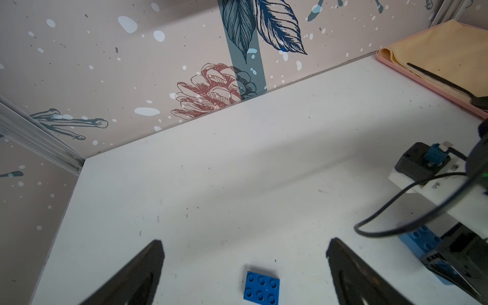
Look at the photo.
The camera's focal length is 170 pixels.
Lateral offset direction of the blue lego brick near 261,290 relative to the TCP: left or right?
Right.
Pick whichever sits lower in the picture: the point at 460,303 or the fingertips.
The point at 460,303.
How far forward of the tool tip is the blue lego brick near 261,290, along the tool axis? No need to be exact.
~0.07 m.
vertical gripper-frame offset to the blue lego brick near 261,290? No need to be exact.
Down 0.18 m.
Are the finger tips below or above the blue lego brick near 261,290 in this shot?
Above.
